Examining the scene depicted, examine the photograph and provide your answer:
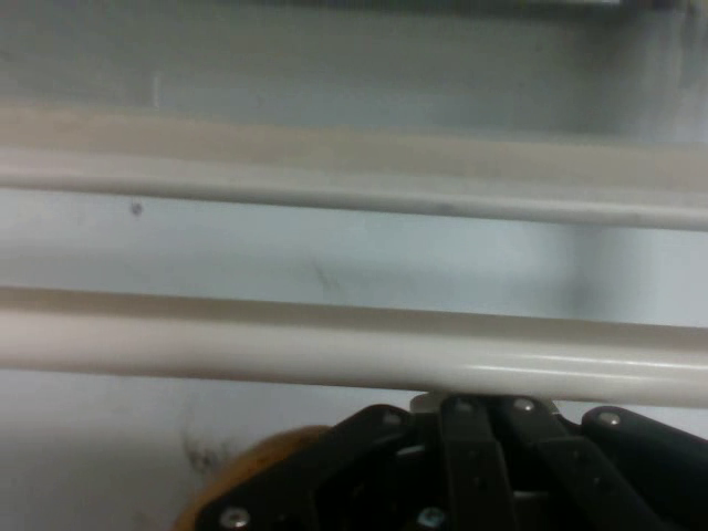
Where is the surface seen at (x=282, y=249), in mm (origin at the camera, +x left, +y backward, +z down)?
(35, -327, -7)

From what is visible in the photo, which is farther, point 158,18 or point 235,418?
point 158,18

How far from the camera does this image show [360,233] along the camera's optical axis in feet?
1.088

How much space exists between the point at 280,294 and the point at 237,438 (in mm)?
69

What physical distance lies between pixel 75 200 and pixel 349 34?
172 mm

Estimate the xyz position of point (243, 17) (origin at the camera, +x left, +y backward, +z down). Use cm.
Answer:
(6.2, -37.8, -13.9)

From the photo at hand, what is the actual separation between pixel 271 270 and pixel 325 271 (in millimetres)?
26

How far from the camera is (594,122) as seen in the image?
0.366 m

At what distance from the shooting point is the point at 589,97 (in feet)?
1.218

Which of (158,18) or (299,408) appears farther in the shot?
(158,18)

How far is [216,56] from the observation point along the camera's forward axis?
0.368m

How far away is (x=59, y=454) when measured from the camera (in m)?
0.281

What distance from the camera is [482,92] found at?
0.369 metres

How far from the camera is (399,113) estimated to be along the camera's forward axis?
0.361 meters

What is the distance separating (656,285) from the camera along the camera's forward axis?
32.8 cm

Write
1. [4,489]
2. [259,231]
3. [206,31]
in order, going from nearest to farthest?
[4,489], [259,231], [206,31]

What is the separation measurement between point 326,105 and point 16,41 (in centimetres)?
17.2

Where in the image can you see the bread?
(252, 469)
